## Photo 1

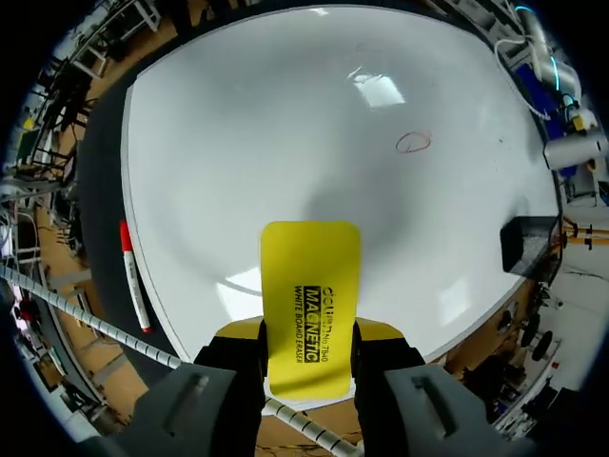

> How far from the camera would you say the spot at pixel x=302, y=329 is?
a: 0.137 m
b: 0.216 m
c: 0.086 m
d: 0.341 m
c
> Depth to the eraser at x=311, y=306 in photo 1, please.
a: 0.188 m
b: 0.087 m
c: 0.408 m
b
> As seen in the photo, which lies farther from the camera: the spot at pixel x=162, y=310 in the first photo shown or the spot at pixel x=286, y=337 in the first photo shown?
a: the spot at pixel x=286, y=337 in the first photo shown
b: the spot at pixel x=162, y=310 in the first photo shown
b
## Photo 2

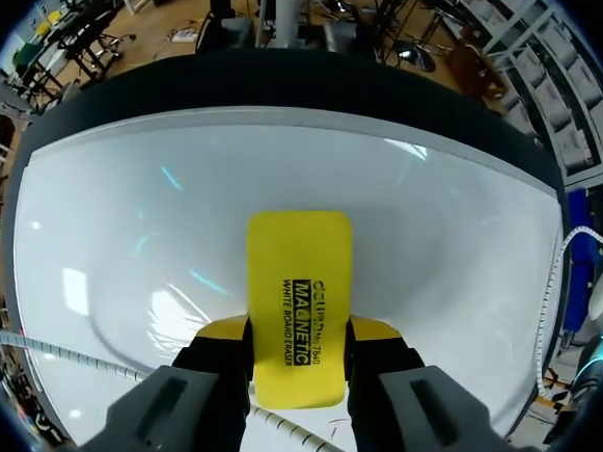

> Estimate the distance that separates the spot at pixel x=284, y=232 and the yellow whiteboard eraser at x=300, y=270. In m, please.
0.017 m
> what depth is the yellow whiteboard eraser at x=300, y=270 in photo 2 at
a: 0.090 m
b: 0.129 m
a
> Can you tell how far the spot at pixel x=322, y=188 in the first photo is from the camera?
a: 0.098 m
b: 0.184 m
b
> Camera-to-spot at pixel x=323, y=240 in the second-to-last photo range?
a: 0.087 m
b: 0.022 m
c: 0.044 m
a
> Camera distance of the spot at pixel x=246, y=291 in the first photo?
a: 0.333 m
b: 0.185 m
b
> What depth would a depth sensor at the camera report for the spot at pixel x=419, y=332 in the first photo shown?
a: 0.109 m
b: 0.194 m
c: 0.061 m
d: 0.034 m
b
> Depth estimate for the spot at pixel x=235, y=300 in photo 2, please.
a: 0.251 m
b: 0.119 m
b
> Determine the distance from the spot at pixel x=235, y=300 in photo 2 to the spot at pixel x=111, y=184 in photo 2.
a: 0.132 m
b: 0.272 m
a
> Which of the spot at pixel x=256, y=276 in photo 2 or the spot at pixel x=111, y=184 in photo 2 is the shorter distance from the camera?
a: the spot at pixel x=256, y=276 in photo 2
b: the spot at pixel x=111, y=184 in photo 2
a
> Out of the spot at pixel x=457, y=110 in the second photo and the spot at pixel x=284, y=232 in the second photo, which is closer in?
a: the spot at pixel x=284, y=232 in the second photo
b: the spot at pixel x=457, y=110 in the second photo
a
